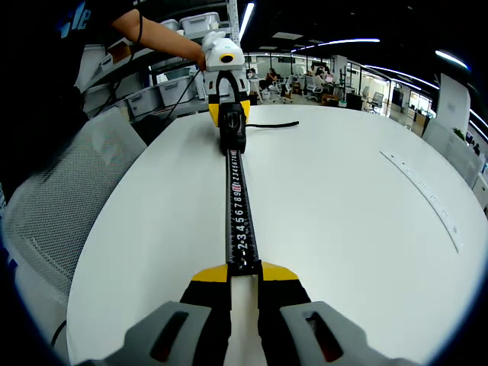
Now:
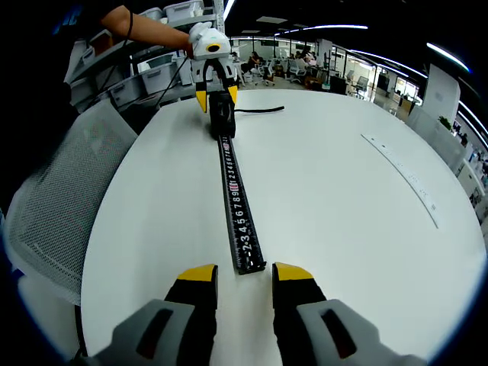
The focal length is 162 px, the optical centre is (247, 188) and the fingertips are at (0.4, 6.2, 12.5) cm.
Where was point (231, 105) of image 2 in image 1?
[242, 118]
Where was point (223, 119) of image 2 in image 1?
[232, 131]
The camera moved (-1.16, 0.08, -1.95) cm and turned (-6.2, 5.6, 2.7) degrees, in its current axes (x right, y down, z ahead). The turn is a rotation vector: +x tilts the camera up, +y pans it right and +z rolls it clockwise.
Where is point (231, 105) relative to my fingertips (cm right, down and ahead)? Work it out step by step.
Match in image 1: (242, 118)
Lens distortion: too large to triangulate
Depth by eye ≈ 26.7 cm
Right of the camera ≈ -2.9 cm
Down from the camera ≈ -15.2 cm
From the fingertips = (right, down, depth) - fingertips = (-2.9, -15.2, 26.7) - (0.4, 6.2, 12.5) = (-3.3, -21.4, 14.2) cm
Would closing now pinch that exact spot? no
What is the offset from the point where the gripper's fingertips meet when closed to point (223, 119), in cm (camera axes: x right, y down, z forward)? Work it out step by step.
Match in image 1: (232, 131)
Lens distortion: too large to triangulate
Depth by eye ≈ 26.8 cm
Right of the camera ≈ -4.3 cm
Down from the camera ≈ -12.4 cm
From the fingertips = (right, down, depth) - fingertips = (-4.3, -12.4, 26.8) - (0.4, 6.2, 12.5) = (-4.7, -18.6, 14.3) cm
Would closing now pinch that exact spot? no
